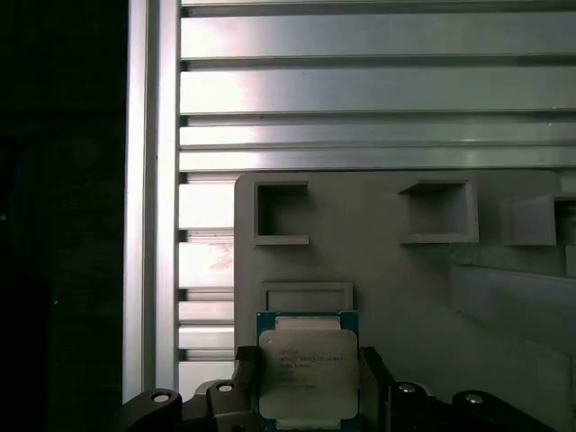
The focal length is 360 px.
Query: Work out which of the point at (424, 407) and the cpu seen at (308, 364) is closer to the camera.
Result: point at (424, 407)
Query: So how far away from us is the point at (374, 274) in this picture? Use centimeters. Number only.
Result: 23.3
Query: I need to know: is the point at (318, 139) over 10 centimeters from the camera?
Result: yes
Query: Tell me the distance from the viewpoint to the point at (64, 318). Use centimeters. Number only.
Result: 105.3
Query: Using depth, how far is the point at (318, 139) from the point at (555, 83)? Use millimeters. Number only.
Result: 170
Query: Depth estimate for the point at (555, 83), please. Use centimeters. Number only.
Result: 24.5
